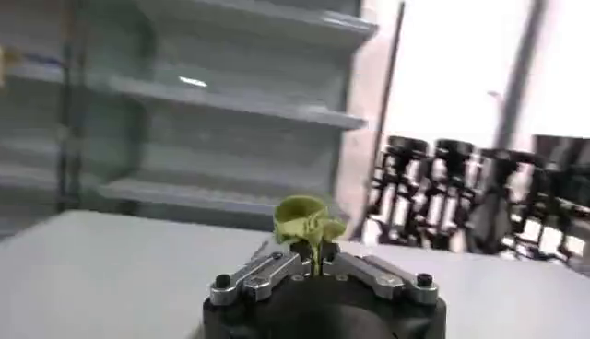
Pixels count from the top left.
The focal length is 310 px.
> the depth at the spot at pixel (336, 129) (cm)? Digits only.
146.0
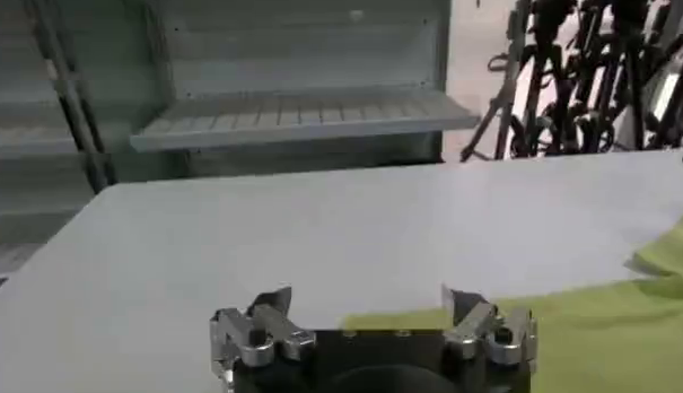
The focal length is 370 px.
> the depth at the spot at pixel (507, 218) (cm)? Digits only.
41.9
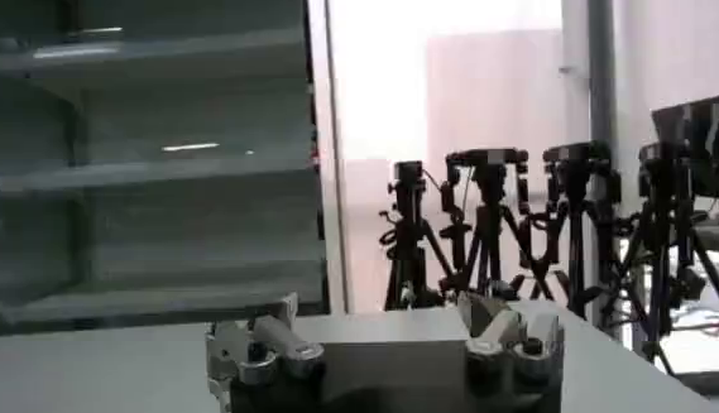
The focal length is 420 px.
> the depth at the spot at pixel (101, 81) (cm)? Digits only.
137.5
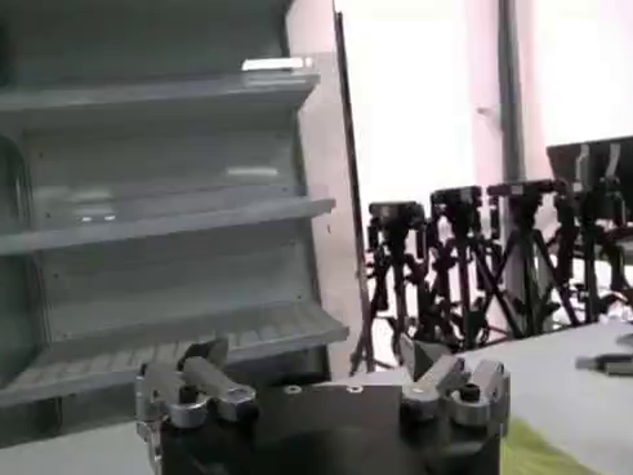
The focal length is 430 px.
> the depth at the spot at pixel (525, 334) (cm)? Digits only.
161.2
